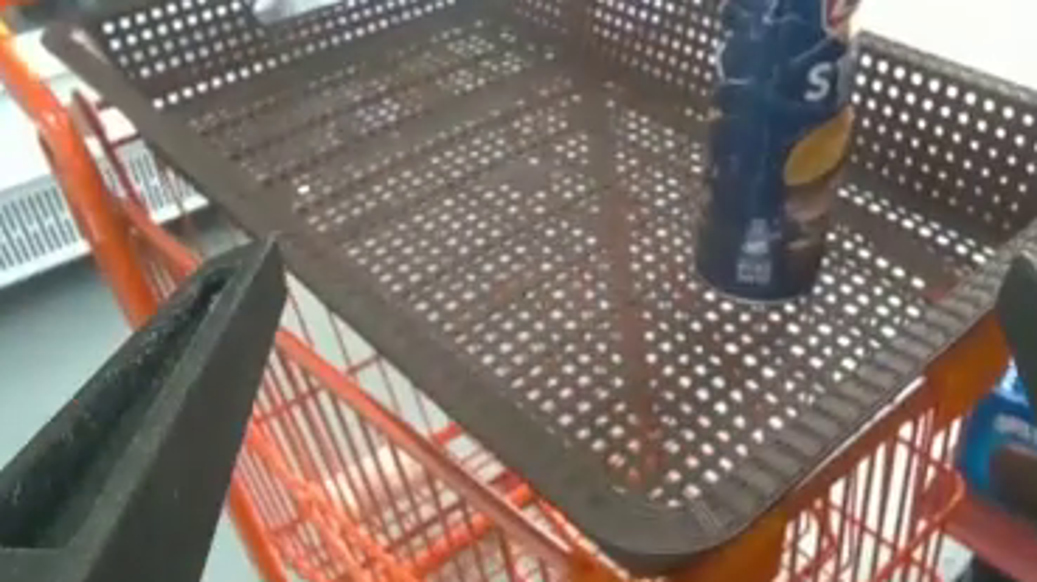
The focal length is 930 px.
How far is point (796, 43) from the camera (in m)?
0.364
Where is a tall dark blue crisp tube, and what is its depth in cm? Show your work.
Location: (802, 97)
Endpoints: (720, 66), (849, 92)
Size in the image = sqrt((849 - 720)^2 + (92 - 66)^2) = 132 px
Physical size: about 5.4 cm
Depth = focal length * physical size / size in the image = 930 * 5.4 / 132 = 38.0 cm
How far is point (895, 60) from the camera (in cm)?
51.1
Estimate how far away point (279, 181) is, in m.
0.553
